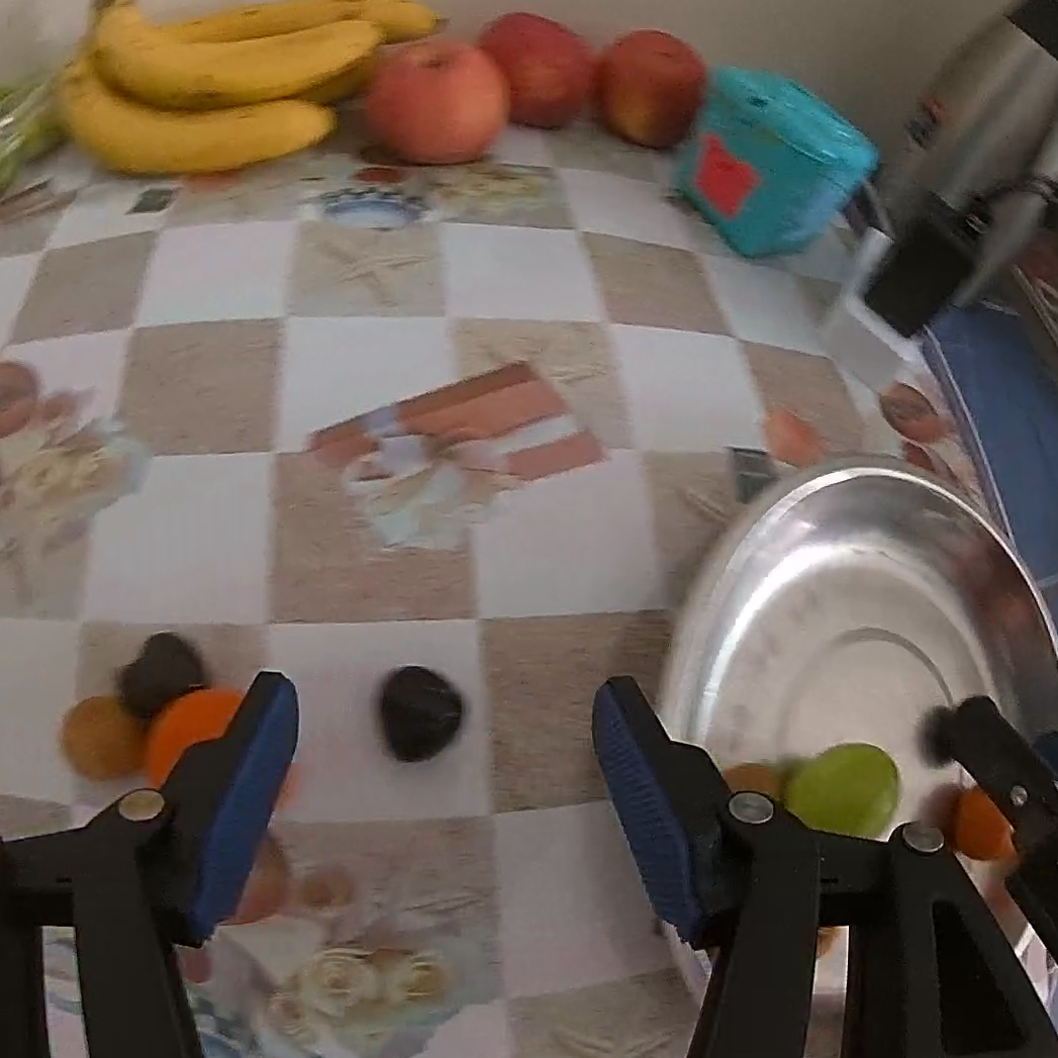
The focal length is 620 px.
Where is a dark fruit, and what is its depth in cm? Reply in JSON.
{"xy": [421, 711], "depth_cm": 16.2}
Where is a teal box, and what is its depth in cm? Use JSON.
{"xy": [773, 159], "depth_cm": 23.0}
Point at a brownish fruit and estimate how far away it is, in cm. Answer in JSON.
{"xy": [103, 735], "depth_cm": 14.9}
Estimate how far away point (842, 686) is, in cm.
19.4
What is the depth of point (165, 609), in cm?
18.6
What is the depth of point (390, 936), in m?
0.152
